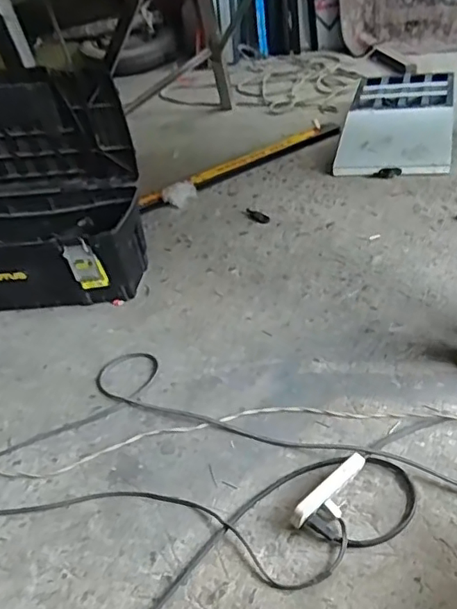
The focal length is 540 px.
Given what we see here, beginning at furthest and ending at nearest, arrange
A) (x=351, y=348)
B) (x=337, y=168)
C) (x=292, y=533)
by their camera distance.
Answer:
(x=337, y=168) > (x=351, y=348) > (x=292, y=533)

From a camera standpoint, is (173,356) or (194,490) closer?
(194,490)

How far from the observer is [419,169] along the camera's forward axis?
1.767 m

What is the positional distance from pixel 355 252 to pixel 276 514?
841 millimetres

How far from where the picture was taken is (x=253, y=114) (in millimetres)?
2576

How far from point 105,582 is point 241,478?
0.266 metres

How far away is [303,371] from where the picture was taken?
1121mm

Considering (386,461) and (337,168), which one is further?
(337,168)

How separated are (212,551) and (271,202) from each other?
1.232m

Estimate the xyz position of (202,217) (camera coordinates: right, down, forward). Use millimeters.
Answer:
(-62, -248, 1804)

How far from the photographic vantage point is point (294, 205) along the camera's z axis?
1.760 meters

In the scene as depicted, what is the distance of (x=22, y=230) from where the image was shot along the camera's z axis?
1.646m

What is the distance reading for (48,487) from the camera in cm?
99.2

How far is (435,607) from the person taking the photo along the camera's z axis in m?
0.643

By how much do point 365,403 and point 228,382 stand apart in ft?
0.967

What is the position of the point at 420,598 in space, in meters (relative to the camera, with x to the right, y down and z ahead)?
(0.266, 0.413, 0.659)

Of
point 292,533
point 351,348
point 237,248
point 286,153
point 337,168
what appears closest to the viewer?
point 292,533

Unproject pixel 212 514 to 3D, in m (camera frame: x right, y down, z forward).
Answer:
(-0.028, 0.348, 0.857)

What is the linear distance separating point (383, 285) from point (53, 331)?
2.644ft

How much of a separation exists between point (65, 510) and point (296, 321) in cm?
63.9

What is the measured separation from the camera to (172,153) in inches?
92.44

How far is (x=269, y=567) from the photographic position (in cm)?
75.5

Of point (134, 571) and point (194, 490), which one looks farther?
point (194, 490)
